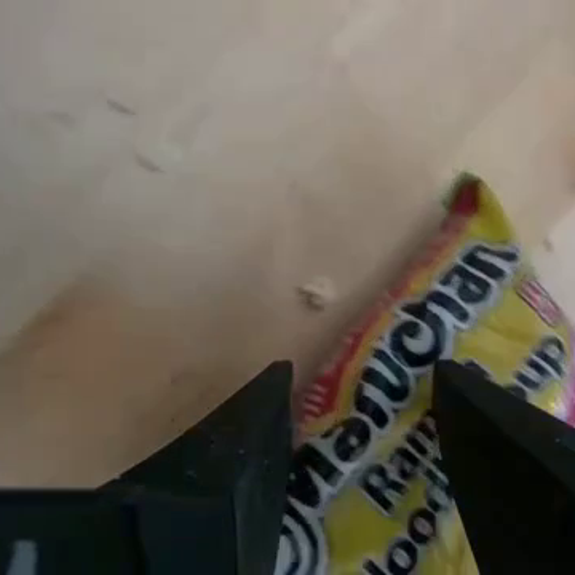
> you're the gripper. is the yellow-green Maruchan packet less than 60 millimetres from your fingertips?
yes
